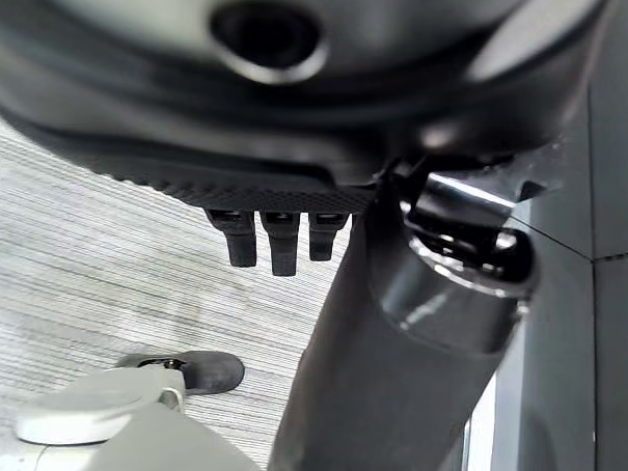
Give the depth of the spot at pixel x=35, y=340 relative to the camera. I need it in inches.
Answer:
19.0 inches
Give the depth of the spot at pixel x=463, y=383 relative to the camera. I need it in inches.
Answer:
2.1 inches
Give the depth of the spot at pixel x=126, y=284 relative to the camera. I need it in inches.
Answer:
21.1 inches
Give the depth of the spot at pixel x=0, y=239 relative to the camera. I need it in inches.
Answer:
19.3 inches
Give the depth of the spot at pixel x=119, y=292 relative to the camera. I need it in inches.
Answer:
20.9 inches
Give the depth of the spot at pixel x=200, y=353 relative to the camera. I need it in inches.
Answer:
21.3 inches
